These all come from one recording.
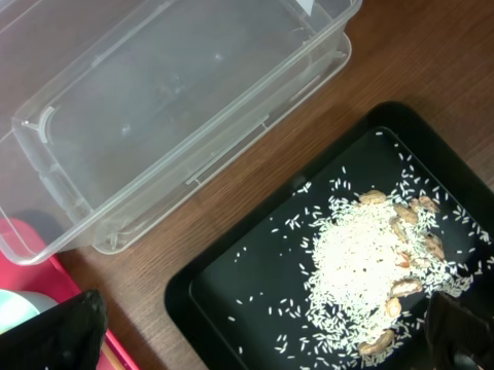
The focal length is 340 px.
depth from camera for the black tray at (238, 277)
about 316 mm
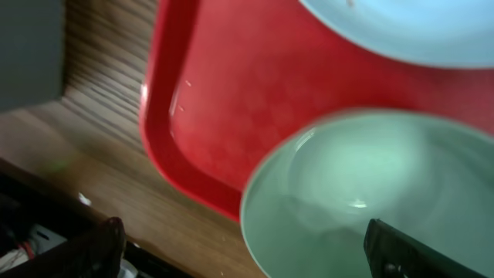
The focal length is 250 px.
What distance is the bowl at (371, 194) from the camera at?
about 152 mm
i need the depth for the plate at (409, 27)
about 111 mm
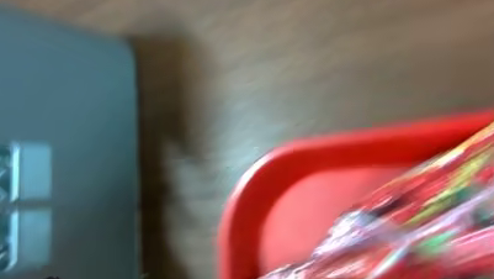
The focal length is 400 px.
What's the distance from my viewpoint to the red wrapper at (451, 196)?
about 137 mm
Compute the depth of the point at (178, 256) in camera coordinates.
about 220 mm
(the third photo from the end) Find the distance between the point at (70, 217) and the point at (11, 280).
about 90 mm
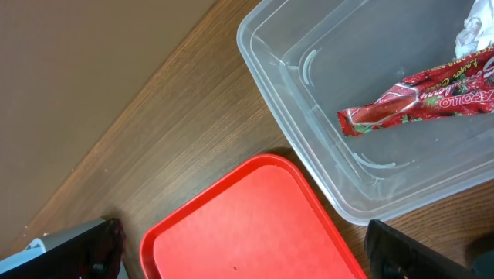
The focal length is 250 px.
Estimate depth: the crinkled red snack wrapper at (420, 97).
about 218 mm
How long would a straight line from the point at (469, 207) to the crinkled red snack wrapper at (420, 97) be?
about 106 mm
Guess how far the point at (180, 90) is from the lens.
about 380 mm
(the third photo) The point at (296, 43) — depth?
about 194 mm
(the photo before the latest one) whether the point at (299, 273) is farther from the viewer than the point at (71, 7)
nope
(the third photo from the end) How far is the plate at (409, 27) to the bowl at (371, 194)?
about 93 mm
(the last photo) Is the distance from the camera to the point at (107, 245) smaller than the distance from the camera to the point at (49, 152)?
yep
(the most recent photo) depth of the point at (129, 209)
about 433 mm
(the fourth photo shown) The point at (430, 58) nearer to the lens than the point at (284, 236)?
yep
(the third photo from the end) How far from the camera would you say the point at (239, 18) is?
about 134 mm
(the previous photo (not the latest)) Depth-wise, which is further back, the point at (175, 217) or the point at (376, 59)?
the point at (175, 217)
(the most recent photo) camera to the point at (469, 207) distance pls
about 218 mm
